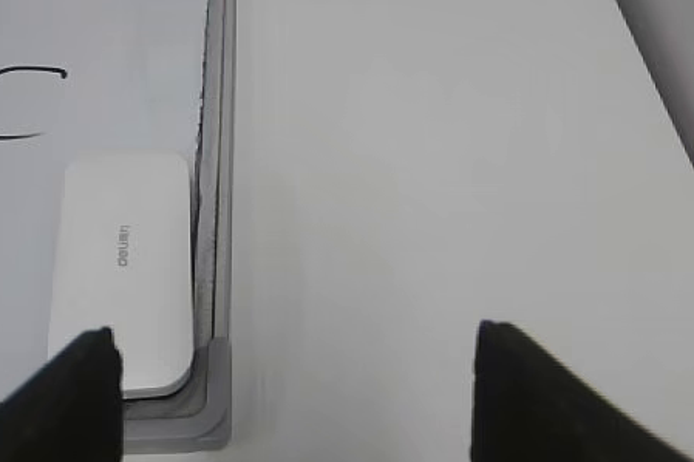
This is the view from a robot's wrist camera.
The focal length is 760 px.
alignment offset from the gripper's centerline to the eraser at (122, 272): left 2.9 in, down 3.4 in
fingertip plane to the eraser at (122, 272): 7.7 in
